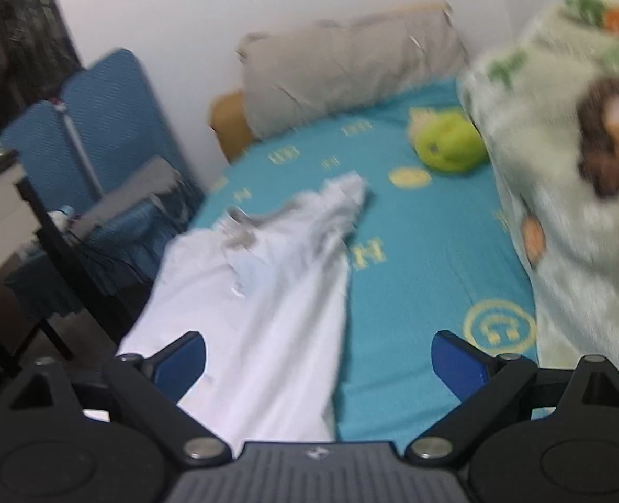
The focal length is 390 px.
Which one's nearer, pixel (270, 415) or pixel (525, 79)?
Pixel (525, 79)
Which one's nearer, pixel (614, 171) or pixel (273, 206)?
Pixel (614, 171)
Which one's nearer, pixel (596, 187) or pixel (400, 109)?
Pixel (596, 187)
